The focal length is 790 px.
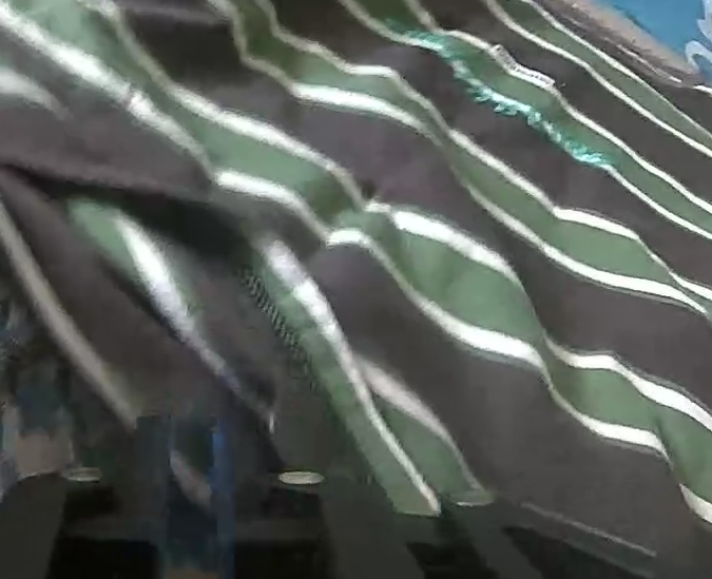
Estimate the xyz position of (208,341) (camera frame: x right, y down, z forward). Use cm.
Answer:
(-3.6, 1.3, 19.2)

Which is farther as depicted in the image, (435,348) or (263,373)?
(435,348)

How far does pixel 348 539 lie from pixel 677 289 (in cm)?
26.2

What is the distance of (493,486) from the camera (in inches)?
8.08

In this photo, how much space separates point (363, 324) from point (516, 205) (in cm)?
12.6

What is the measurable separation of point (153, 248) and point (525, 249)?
0.499 feet

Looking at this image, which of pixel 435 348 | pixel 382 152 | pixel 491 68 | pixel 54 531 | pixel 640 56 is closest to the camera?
pixel 54 531

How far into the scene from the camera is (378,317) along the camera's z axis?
228 millimetres

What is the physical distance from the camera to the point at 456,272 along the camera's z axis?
0.263 meters

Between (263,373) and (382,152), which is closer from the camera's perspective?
(263,373)

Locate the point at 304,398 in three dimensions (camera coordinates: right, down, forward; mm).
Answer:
(-12, 27, 193)

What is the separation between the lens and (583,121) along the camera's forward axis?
0.394 m

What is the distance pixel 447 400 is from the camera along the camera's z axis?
8.67 inches

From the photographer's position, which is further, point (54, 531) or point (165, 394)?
point (165, 394)

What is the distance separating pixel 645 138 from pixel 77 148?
29.9 centimetres

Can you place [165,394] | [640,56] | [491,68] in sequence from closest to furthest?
1. [165,394]
2. [491,68]
3. [640,56]

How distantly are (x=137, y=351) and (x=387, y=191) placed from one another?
0.133 m

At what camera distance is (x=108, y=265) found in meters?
0.196

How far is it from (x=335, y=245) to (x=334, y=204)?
0.024m

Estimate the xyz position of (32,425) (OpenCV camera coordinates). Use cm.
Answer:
(-7.6, 3.4, 17.5)

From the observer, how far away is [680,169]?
1.295ft

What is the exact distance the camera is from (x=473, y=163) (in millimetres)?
329

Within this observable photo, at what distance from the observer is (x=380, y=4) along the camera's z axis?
1.295 ft
